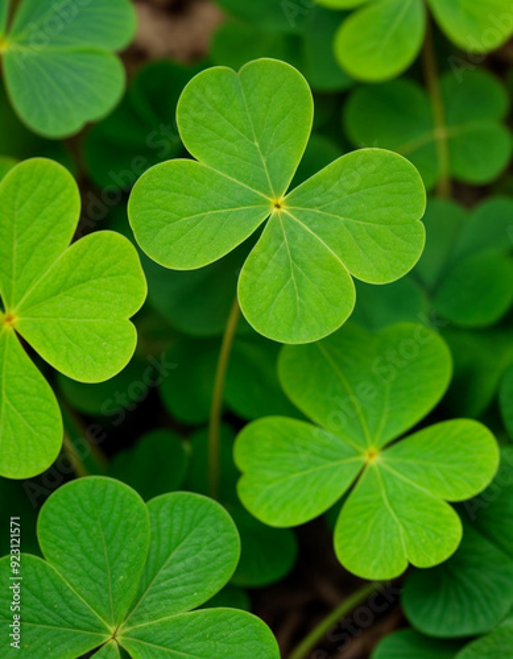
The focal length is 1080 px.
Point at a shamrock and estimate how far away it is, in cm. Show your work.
Pixel: (255, 191)
Edges: (178, 125), (389, 281)
Apparent size = √((389 - 178)² + (281 - 125)²) = 262 px
Physical size ≈ 2.9 cm
Depth = focal length · physical size / apparent size = 1080 · 2.9 / 262 = 12.0 cm
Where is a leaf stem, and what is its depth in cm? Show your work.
Pixel: (219, 398)
Edges: (211, 496), (235, 295)
Apparent size = √((235 - 211)² + (496 - 295)²) = 202 px
Physical size ≈ 2.5 cm
Depth = focal length · physical size / apparent size = 1080 · 2.5 / 202 = 13.4 cm
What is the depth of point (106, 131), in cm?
16.0
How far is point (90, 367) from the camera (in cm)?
11.7
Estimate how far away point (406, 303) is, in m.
0.145
